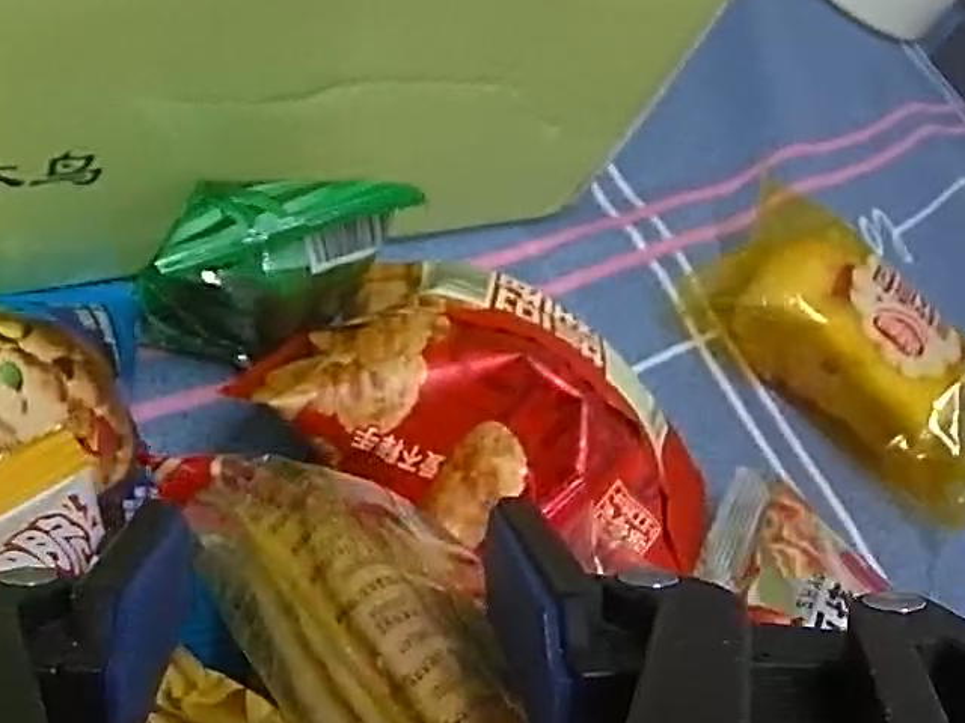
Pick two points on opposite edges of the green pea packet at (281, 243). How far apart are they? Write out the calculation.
Actual size: about 3.4 cm
Edges: (281, 181), (281, 342)
Apparent size = 342 - 181 = 161 px
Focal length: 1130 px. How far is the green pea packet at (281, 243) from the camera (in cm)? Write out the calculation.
Depth = focal length * actual size / apparent size = 1130 * 3.4 / 161 = 23.9 cm
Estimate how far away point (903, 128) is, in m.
0.476
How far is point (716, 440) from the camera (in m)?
0.293
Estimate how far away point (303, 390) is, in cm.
21.1
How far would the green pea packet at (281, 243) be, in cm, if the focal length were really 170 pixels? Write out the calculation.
Depth = focal length * actual size / apparent size = 170 * 3.4 / 161 = 3.6 cm
